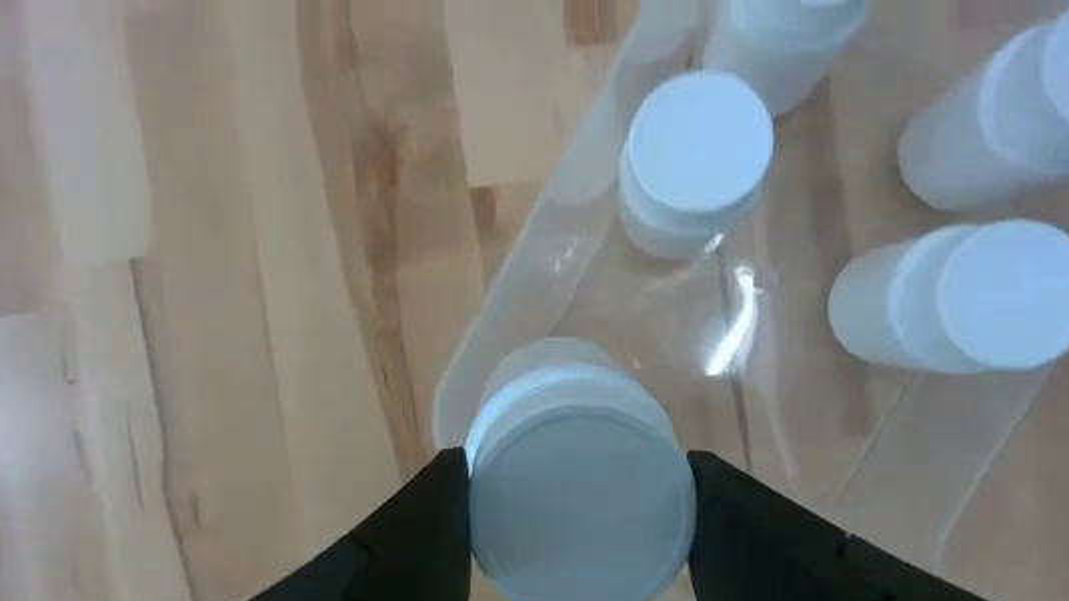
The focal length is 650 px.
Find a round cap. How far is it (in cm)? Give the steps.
Pixel: (1017, 293)
Edges: (1017, 221), (1017, 367)
Apparent size = 367 - 221 = 146 px
Real size: about 3.5 cm
Distance from the camera = focal length * real size / apparent size = 650 * 3.5 / 146 = 15.6 cm
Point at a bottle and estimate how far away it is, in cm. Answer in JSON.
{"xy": [1053, 107], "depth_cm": 15.2}
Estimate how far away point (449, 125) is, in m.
0.247
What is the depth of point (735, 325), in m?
0.235
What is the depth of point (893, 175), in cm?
22.6
